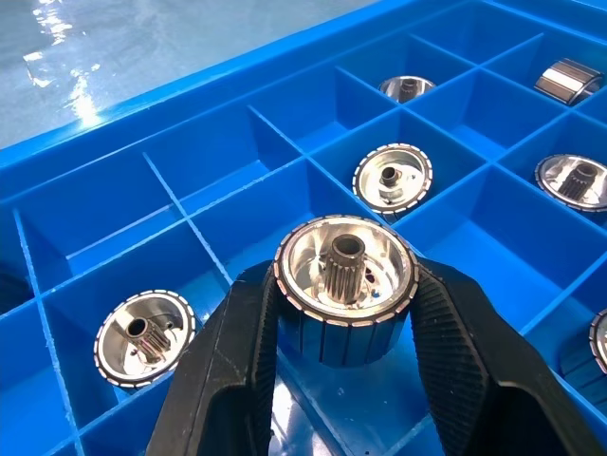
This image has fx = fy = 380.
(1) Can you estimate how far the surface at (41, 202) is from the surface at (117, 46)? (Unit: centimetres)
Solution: roughly 28.3 centimetres
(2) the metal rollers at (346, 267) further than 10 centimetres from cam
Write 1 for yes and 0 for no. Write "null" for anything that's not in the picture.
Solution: 0
